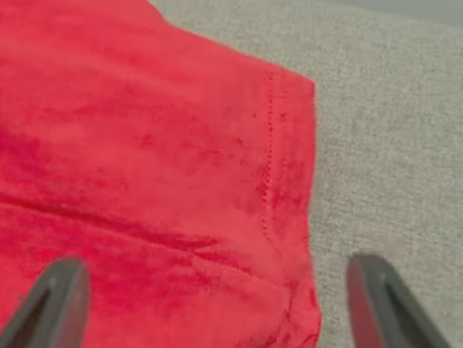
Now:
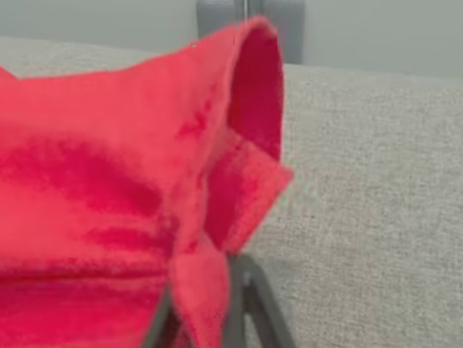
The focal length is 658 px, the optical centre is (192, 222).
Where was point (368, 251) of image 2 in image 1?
[425, 168]
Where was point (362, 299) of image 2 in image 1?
[423, 206]
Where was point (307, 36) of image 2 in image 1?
out of view
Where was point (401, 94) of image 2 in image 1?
[443, 38]
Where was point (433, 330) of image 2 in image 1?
out of view
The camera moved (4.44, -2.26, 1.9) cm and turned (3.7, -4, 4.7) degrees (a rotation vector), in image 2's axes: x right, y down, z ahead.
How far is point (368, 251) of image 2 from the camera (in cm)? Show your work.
In image 1: (425, 168)
Lens distortion: small
Corrected for the turn = (425, 168) rotated by (-3.7, 4, -4.7) degrees = (473, 188)
Disparity in x = 473 − 368 = 105 px
Pixels from centre = 473 − 192 = 281 px
Depth = (focal length × move right − pixels from centre × move ahead) / disparity = (658 × 4.44 − 281 × 1.9) / 105 = (2921.52 − 533.9) / 105 = 2387.62 / 105 = 22.7 cm
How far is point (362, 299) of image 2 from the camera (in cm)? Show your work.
In image 1: (423, 206)
Lens distortion: small
Corrected for the turn = (423, 206) rotated by (-3.7, 4, -4.7) degrees = (475, 227)
Disparity in x = 475 − 362 = 113 px
Pixels from centre = 475 − 192 = 283 px
Depth = (focal length × move right − pixels from centre × move ahead) / disparity = (658 × 4.44 − 283 × 1.9) / 113 = (2921.52 − 537.7) / 113 = 2383.82 / 113 = 21.1 cm
